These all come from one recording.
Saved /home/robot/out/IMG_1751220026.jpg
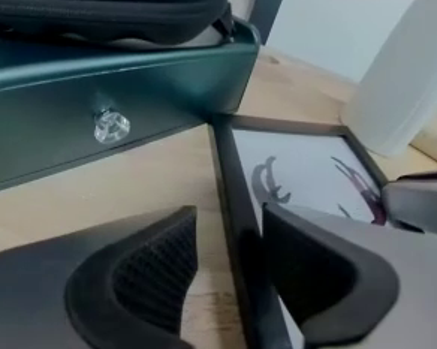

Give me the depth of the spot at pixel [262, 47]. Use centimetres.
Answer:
36
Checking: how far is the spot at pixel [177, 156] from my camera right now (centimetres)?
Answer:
16
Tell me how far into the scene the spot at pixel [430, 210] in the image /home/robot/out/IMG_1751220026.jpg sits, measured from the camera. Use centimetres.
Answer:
11
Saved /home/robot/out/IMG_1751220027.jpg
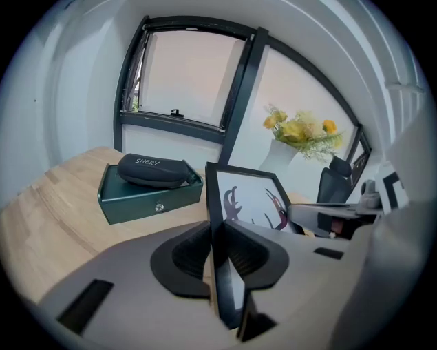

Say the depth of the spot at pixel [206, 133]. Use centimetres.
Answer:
68
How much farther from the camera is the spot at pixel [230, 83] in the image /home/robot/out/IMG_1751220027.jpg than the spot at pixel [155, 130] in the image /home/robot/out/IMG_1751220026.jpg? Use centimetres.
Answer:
48
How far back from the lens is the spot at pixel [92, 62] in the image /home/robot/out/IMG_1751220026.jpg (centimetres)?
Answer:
9
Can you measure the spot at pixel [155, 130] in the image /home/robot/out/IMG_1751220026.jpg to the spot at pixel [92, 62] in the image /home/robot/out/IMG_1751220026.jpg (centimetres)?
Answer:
7
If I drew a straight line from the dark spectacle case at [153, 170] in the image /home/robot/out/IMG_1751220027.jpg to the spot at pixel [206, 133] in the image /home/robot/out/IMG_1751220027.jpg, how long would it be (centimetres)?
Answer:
58
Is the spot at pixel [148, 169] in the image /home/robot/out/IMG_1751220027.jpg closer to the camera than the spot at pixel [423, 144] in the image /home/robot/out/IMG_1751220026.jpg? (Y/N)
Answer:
Y.
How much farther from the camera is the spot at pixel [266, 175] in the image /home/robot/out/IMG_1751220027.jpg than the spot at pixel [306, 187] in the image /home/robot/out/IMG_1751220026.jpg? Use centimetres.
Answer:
3
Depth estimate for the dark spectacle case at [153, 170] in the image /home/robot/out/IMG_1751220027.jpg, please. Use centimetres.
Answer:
18
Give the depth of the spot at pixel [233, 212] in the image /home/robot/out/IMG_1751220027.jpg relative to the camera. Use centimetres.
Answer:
13
